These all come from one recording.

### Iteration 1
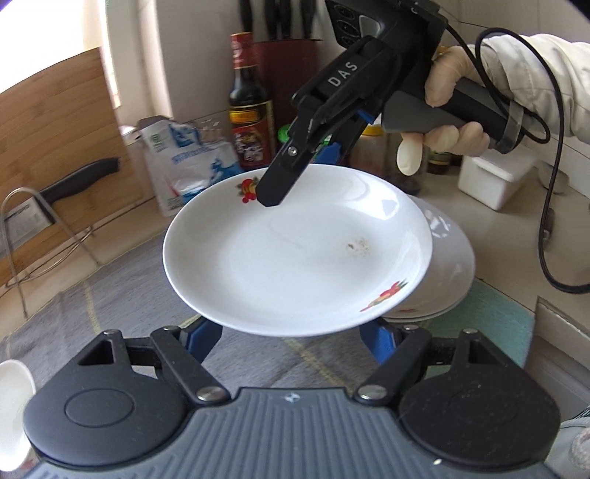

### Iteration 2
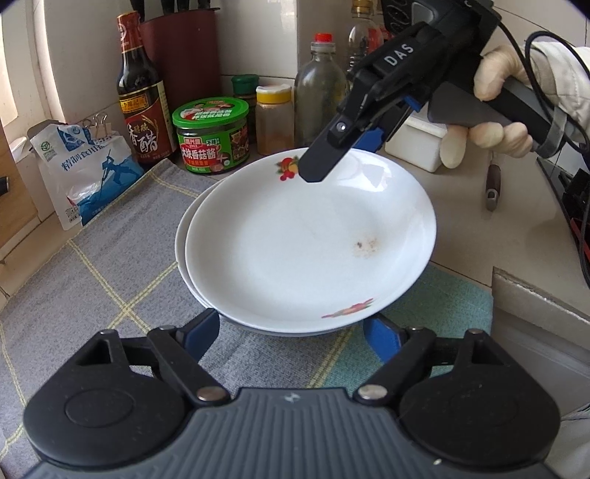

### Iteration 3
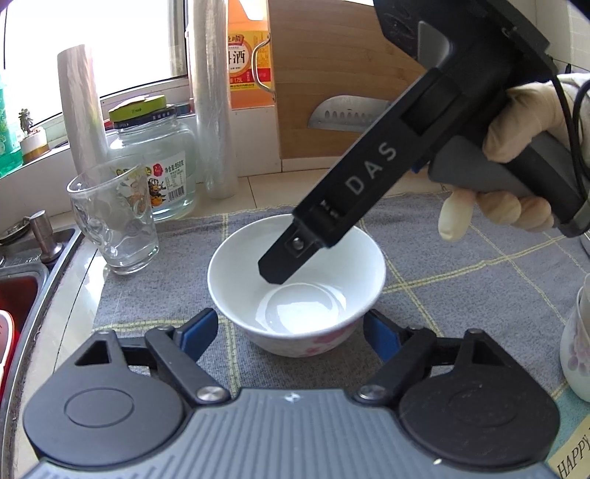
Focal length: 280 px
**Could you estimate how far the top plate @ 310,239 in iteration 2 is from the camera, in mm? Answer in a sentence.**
The range from the camera to the top plate @ 310,239 in iteration 2 is 212 mm.

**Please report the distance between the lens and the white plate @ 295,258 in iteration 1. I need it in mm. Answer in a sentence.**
The camera is separated from the white plate @ 295,258 in iteration 1 by 182 mm.

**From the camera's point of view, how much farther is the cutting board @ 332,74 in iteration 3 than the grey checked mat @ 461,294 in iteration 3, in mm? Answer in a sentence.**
From the camera, the cutting board @ 332,74 in iteration 3 is more distant than the grey checked mat @ 461,294 in iteration 3 by 96 mm.

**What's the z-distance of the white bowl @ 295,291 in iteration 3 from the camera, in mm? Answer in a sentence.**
The distance between the lens and the white bowl @ 295,291 in iteration 3 is 207 mm.

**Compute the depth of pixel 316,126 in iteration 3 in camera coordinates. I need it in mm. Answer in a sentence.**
Along the camera's viewing axis, pixel 316,126 in iteration 3 is 318 mm out.

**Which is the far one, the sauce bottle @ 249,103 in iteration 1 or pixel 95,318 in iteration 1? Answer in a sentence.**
As for the sauce bottle @ 249,103 in iteration 1 and pixel 95,318 in iteration 1, the farther away is the sauce bottle @ 249,103 in iteration 1.

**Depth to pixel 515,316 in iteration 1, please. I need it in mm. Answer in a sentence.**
The estimated depth of pixel 515,316 in iteration 1 from the camera is 208 mm.

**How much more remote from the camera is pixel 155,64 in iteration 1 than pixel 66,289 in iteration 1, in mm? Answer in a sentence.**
Along the optical axis, pixel 155,64 in iteration 1 is offset behind pixel 66,289 in iteration 1 by 80 mm.

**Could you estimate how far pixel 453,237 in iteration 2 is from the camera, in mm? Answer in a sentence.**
The depth of pixel 453,237 in iteration 2 is 260 mm.

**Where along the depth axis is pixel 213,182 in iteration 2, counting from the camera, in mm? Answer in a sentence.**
The camera's distance to pixel 213,182 in iteration 2 comes out to 328 mm.

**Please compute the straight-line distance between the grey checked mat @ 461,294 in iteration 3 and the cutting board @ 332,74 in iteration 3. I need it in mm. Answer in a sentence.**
The vector from the grey checked mat @ 461,294 in iteration 3 to the cutting board @ 332,74 in iteration 3 has a length of 301 mm.

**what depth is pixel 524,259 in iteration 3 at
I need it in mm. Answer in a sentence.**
From where the picture was taken, pixel 524,259 in iteration 3 is about 245 mm away.

